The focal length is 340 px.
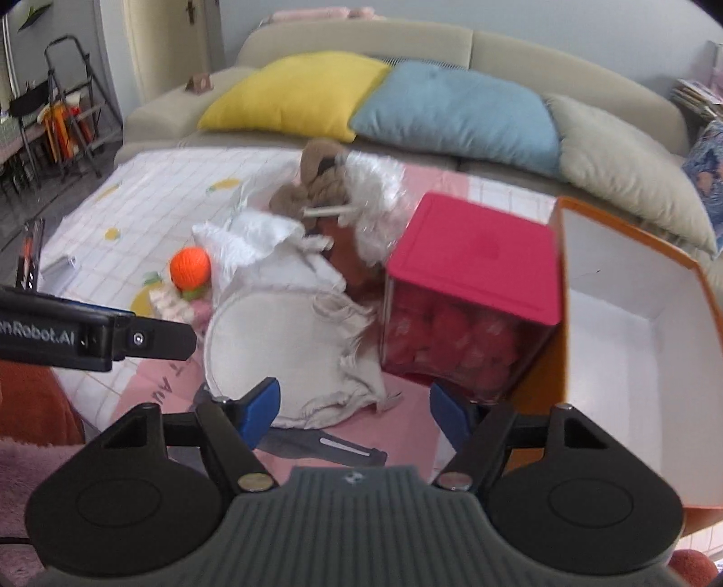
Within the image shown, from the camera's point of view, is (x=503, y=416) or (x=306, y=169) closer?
(x=503, y=416)

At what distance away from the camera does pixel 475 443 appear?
0.230 ft

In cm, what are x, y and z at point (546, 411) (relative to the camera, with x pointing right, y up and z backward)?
(11.2, -6.4, -17.3)

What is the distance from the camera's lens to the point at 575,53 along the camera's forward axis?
0.862 m

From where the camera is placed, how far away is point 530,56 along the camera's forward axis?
86.7 centimetres

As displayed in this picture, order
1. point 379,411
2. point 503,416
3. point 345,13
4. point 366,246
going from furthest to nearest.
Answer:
point 345,13 → point 366,246 → point 379,411 → point 503,416

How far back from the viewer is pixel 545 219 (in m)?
0.466

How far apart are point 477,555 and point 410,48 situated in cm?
138.4

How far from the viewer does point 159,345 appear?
132 mm

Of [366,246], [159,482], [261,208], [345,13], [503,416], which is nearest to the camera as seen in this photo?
[159,482]

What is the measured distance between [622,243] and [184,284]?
0.467m

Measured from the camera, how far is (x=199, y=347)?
11.95 inches

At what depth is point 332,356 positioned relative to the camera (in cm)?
29.7

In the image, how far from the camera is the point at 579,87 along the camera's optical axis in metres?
0.851

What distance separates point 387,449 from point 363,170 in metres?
0.233

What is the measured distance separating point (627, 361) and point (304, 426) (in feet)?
1.174

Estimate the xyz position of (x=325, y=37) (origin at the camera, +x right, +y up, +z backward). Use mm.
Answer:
(-133, 1079, -1047)

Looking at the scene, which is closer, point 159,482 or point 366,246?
point 159,482

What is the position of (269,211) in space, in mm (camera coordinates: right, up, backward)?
(-104, 111, -382)

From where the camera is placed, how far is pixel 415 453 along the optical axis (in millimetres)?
251

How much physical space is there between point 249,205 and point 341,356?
19.5 cm

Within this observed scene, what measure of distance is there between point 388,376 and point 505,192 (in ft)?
1.290
